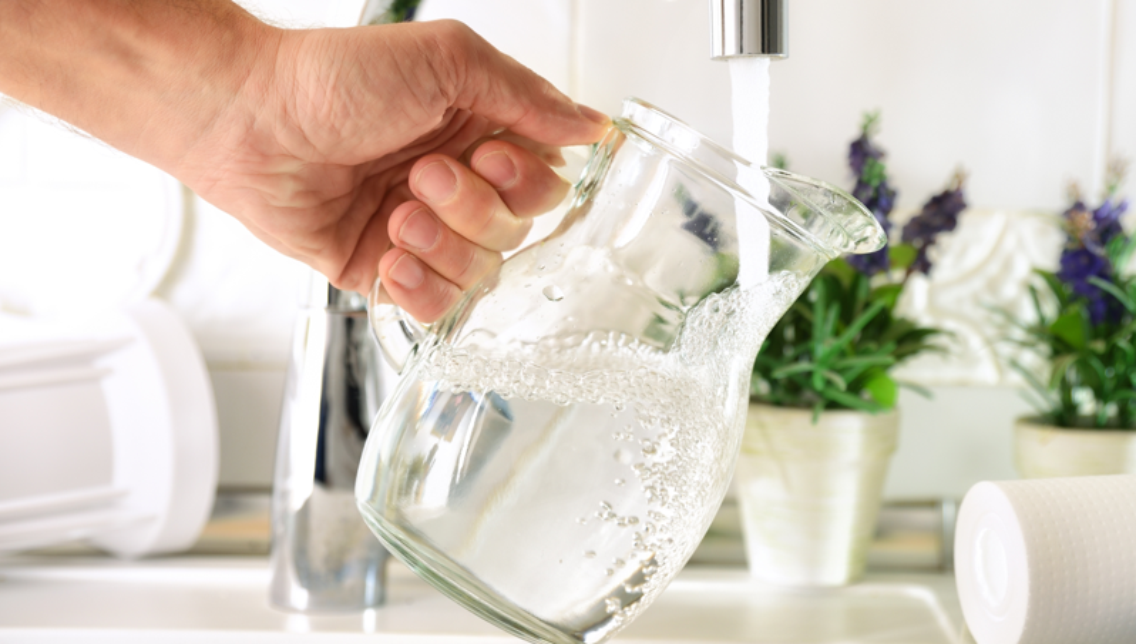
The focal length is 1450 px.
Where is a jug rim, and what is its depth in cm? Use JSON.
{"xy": [713, 151], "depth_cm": 57.5}
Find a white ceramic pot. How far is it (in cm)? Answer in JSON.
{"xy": [812, 492], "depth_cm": 85.4}
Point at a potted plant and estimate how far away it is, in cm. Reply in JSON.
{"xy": [833, 393], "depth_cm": 85.1}
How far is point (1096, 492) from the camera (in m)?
0.677
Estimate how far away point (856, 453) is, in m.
0.849
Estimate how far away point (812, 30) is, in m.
0.936
